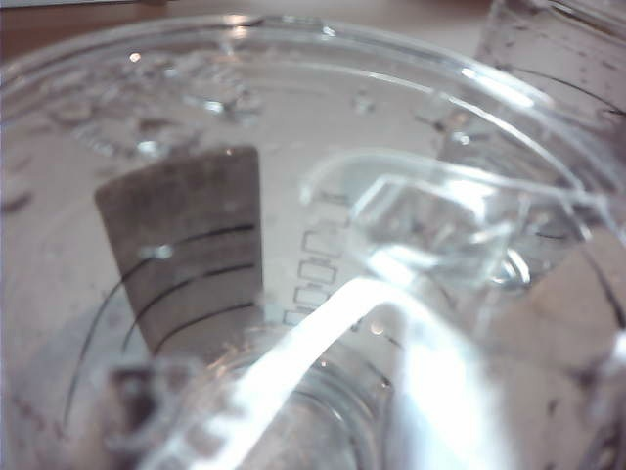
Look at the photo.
The camera's distance to the coffee cup located at (323, 117) comes out to 284 millimetres.
The depth of the spot at pixel (156, 294) is 173 millimetres.
The picture puts the spot at pixel (575, 234) at a depth of 255 millimetres.
Measured from the camera, the spot at pixel (286, 152) is 250 millimetres away.
From the lens, the spot at pixel (243, 149) is about 242 millimetres away.
Taking depth into account, the coffee cup located at (323, 117) and the spot at pixel (231, 253) are 130 millimetres apart.
The 3D distance between the spot at pixel (304, 207) and the spot at pixel (385, 446) comes to 117 millimetres.
